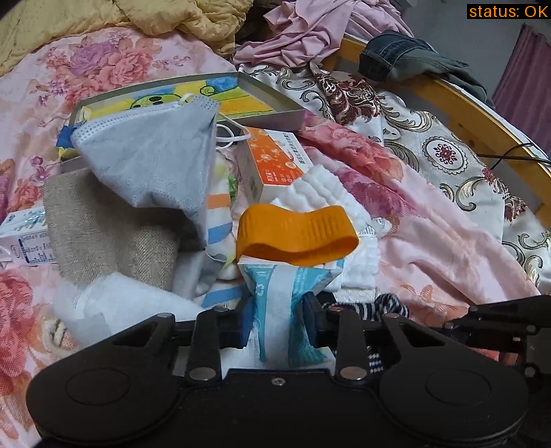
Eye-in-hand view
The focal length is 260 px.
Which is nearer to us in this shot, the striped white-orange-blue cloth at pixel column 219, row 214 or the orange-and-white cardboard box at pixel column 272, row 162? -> The striped white-orange-blue cloth.
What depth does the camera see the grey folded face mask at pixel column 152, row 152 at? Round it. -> 12 centimetres.
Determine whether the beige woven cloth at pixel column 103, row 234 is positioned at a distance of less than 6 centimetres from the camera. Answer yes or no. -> No.
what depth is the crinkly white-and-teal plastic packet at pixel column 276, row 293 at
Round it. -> 14 centimetres.
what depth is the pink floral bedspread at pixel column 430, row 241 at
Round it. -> 25 centimetres.
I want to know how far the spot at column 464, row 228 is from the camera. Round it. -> 29 centimetres.
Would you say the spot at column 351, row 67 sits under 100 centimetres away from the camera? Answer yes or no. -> Yes.
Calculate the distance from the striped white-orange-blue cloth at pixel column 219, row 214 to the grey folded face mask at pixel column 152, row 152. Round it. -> 8 centimetres.
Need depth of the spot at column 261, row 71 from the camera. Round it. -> 53 centimetres.
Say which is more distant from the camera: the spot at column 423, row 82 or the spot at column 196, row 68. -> The spot at column 196, row 68.
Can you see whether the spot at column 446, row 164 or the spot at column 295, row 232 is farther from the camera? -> The spot at column 446, row 164.
